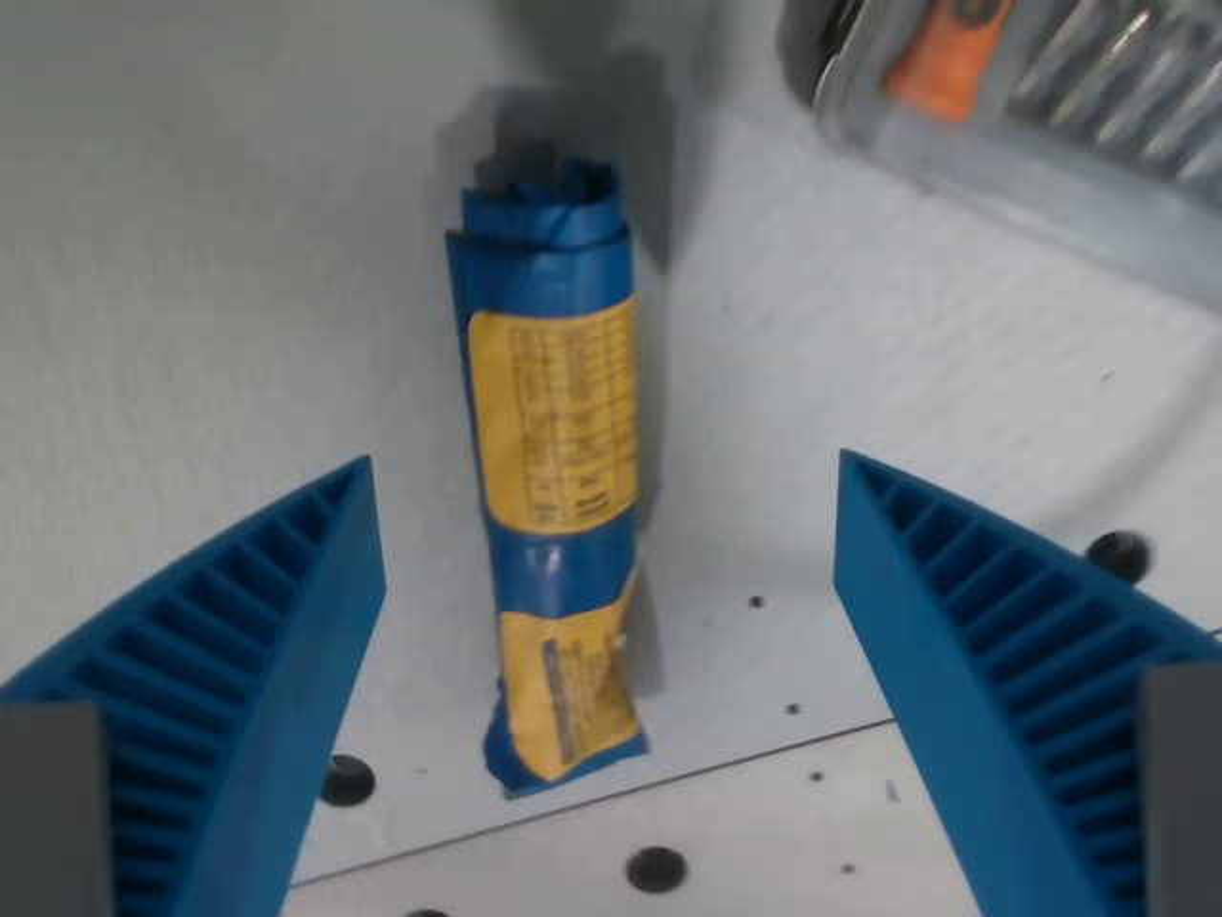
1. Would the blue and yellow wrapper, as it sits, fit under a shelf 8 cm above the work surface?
Yes
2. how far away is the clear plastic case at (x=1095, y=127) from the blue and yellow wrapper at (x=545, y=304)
About 11.4 cm
